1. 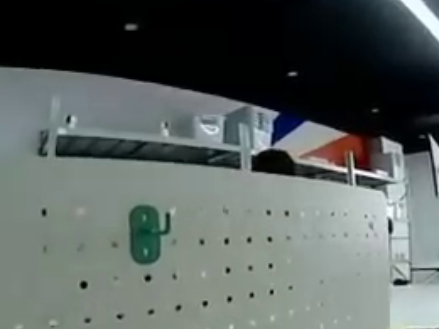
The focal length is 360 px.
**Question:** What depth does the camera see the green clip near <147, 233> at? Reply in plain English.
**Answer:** Measured from the camera, the green clip near <147, 233> is 27 cm away.

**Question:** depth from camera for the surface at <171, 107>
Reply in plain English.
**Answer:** In this image, the depth of the surface at <171, 107> is roughly 323 cm.

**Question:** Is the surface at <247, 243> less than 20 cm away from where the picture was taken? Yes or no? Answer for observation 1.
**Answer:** no

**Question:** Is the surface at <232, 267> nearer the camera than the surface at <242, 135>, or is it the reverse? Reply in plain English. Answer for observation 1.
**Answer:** Measured from the camera, the closer of the surface at <232, 267> and the surface at <242, 135> is the surface at <232, 267>.

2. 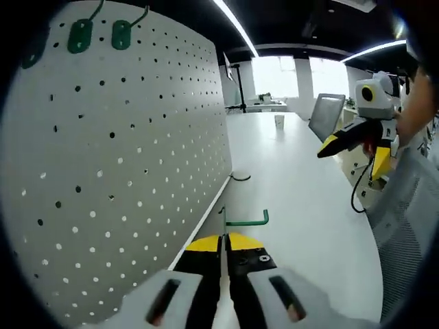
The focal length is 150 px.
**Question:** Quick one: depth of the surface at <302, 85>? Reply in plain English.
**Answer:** The distance between the lens and the surface at <302, 85> is 451 cm.

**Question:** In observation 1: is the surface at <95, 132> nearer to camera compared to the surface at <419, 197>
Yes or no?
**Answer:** yes

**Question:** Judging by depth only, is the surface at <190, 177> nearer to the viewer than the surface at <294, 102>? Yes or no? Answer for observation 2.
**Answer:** yes

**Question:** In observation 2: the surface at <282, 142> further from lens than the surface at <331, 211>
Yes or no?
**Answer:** yes

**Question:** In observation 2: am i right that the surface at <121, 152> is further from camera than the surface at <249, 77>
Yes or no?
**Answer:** no

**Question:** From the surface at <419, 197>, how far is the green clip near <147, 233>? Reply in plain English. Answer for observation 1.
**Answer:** Measured in 3D, the distance from the surface at <419, 197> to the green clip near <147, 233> is 532 cm.

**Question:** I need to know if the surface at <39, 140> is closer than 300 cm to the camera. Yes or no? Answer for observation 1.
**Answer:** yes

